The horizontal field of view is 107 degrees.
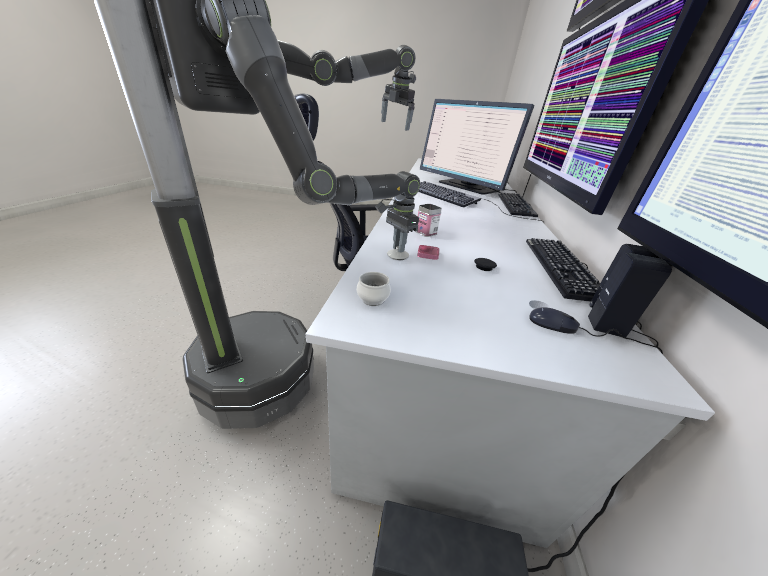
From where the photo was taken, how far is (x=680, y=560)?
583mm

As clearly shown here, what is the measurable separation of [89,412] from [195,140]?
4177 mm

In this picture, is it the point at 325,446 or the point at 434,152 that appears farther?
the point at 434,152

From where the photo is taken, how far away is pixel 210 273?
3.109 ft

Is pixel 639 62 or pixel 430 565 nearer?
pixel 430 565

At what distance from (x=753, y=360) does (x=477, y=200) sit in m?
1.316

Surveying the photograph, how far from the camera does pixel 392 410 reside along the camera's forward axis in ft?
2.355

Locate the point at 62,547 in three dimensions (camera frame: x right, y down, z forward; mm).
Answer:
(-960, 775, 852)

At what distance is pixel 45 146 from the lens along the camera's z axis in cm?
293.2

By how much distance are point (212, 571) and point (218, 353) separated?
65.1 cm

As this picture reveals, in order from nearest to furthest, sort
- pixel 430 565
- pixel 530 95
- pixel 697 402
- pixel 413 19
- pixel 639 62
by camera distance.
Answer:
pixel 697 402
pixel 430 565
pixel 639 62
pixel 530 95
pixel 413 19

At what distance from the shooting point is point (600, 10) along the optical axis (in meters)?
1.133

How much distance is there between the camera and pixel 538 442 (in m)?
0.678

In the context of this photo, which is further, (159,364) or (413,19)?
(413,19)

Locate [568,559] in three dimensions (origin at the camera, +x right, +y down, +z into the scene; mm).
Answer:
(579, 851, 895)

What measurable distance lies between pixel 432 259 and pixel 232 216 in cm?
306.7

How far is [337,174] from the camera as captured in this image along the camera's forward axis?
13.029ft

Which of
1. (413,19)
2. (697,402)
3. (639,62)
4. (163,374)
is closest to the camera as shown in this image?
(697,402)

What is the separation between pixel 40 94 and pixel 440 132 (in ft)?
13.073

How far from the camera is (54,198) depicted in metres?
3.061

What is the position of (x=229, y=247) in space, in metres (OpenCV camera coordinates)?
(-1.416, -0.371, 2.614)

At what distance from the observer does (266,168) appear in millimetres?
4112

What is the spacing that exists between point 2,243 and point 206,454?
2.922 m
